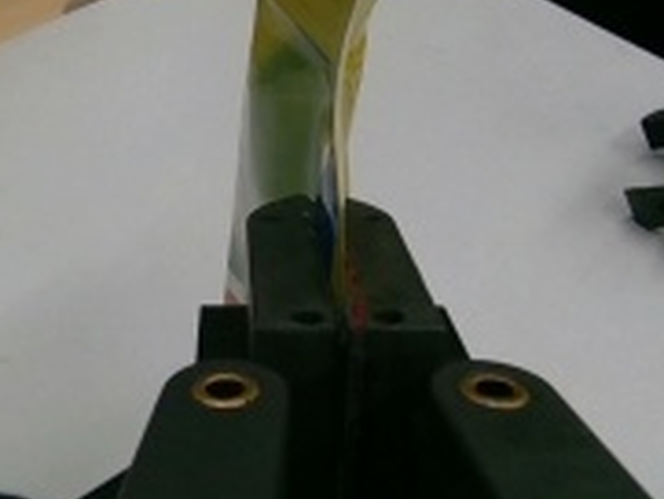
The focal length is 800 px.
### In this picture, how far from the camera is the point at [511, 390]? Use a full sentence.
The range from the camera to the point at [511, 390] is 0.076 metres.

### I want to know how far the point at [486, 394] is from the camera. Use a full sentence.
Along the camera's viewing axis, the point at [486, 394] is 0.076 metres out.

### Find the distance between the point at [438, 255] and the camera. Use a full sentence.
The depth of the point at [438, 255] is 0.405 metres.

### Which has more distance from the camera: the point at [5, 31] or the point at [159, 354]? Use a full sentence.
Of the point at [159, 354] and the point at [5, 31], the more remote from the camera is the point at [5, 31].

